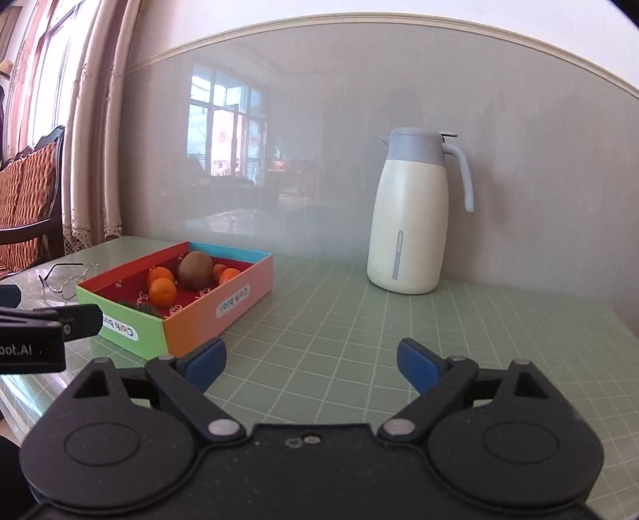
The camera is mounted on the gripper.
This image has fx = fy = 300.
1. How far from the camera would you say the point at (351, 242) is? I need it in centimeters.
Looks like 59.8 cm.
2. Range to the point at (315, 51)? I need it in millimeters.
Looks like 499 mm.
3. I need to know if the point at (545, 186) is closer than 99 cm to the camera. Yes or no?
Yes.
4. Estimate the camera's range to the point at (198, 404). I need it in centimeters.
Close to 6.4 cm.
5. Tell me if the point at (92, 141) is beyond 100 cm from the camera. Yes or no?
No.
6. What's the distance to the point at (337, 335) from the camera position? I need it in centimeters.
Roughly 34.1 cm from the viewpoint.
